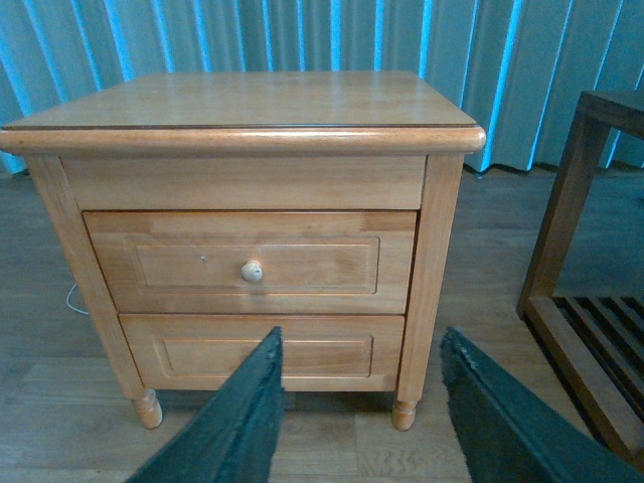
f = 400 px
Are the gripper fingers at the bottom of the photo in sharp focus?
The gripper fingers appear blurred rather than sharply focused.
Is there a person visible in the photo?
No, there is no person visible in the photo.
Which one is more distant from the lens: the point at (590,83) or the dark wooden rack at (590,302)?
the point at (590,83)
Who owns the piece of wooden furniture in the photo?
The photo does not show who owns the wooden furniture.
